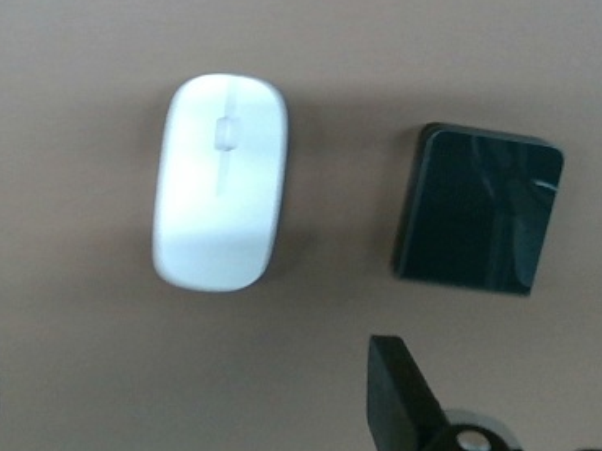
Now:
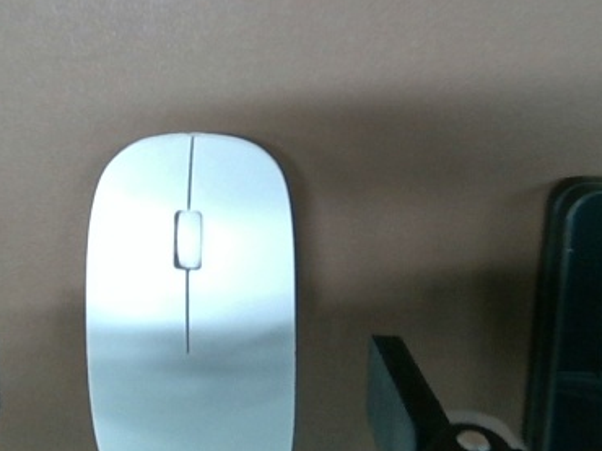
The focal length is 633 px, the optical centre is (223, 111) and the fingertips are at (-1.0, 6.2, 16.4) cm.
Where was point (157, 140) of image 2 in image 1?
[210, 76]
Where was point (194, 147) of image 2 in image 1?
[233, 83]
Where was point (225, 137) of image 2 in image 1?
[250, 80]
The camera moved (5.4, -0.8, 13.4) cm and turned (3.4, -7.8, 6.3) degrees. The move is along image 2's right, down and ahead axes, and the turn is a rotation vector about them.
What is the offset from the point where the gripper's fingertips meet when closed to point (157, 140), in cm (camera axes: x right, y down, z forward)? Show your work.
In image 1: (210, 76)
Lens distortion: small
Corrected for the turn = (210, 76) rotated by (-3.4, 7.8, -6.3) degrees = (295, 110)
Disparity in x = 295 - 157 = 138 px
Pixels from centre = 295 - 223 = 72 px
Depth = (focal length * move right - pixels from centre * move ahead) / disparity = (633 * 5.4 - 72 * 13.4) / 138 = (3418.2 - 964.8) / 138 = 2453.4 / 138 = 17.8 cm
Right of the camera = (x - centre x) * depth / focal length = (157 - 223) * 17.8 / 633 = -1.9 cm
Down from the camera = (y - centre y) * depth / focal length = (140 - 111) * 17.8 / 633 = 0.8 cm
From the fingertips = (right, down, depth) - fingertips = (-1.9, 0.8, 17.8) - (-1.0, 6.2, 16.4) = (-0.9, -5.4, 1.4) cm
Is that point where the fingertips would close? no
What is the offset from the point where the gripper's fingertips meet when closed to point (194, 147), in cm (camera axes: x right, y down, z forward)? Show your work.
In image 1: (233, 83)
Lens distortion: small
Corrected for the turn = (233, 83) rotated by (-3.4, 7.8, -6.3) degrees = (319, 115)
Disparity in x = 319 - 194 = 125 px
Pixels from centre = 319 - 223 = 96 px
Depth = (focal length * move right - pixels from centre * move ahead) / disparity = (633 * 5.4 - 96 * 13.4) / 125 = (3418.2 - 1286.4) / 125 = 2131.8 / 125 = 17.1 cm
Right of the camera = (x - centre x) * depth / focal length = (194 - 223) * 17.1 / 633 = -0.8 cm
Down from the camera = (y - centre y) * depth / focal length = (147 - 111) * 17.1 / 633 = 1.0 cm
From the fingertips = (right, down, depth) - fingertips = (-0.8, 1.0, 17.1) - (-1.0, 6.2, 16.4) = (0.2, -5.2, 0.7) cm
Is that point where the fingertips would close? no
